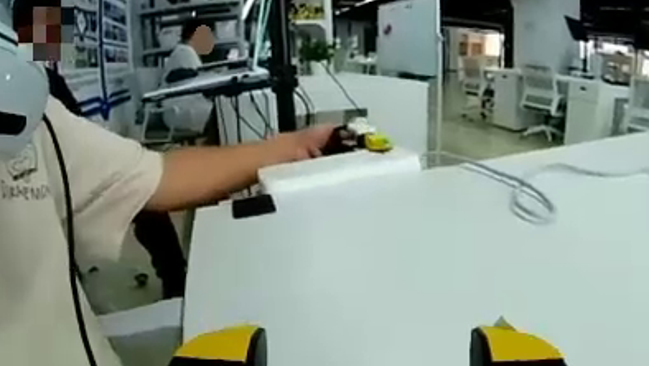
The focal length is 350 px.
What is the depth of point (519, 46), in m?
5.861
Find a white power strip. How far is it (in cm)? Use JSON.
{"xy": [294, 177], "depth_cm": 44.2}
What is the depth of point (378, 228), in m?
0.339
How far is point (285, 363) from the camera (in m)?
0.176
